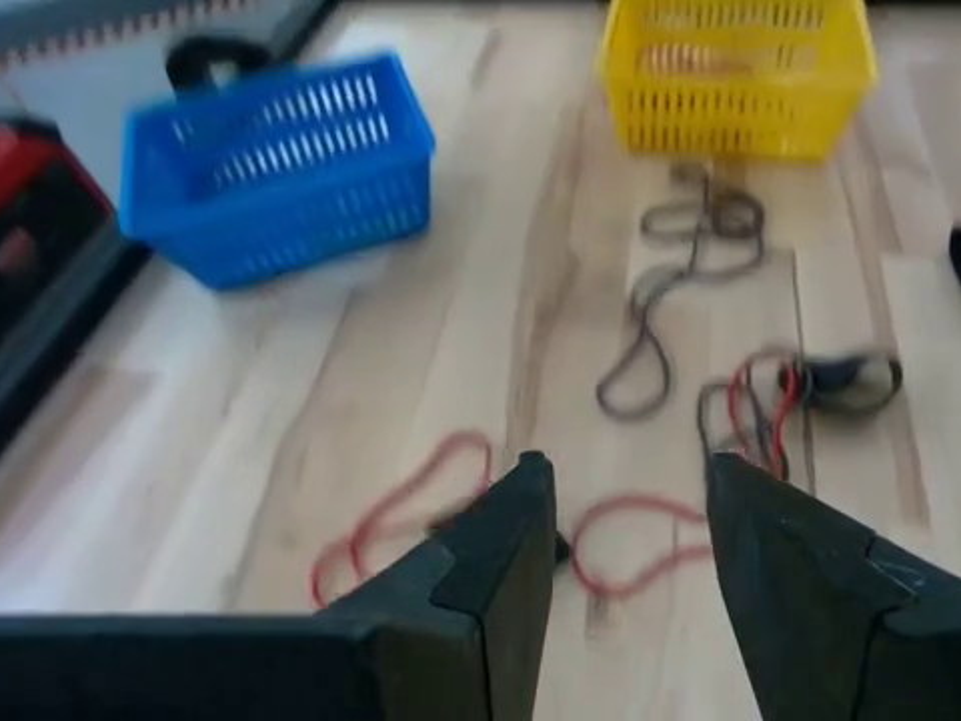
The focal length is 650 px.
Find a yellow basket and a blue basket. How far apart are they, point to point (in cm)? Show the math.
Yellow basket: pixel (713, 109), depth ~ 36.9 cm
Blue basket: pixel (277, 163), depth ~ 40.1 cm
Gap in the image plane ~ 26.5 cm
Depth gap = 40.1 - 36.9 = 3.2 cm
Total distance = sqrt(gap in the image plane**2 + depth gap**2) = sqrt(26.5**2 + 3.2**2) = 26.7 cm
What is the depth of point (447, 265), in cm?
35.3
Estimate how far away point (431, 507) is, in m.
0.268
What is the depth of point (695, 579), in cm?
24.5
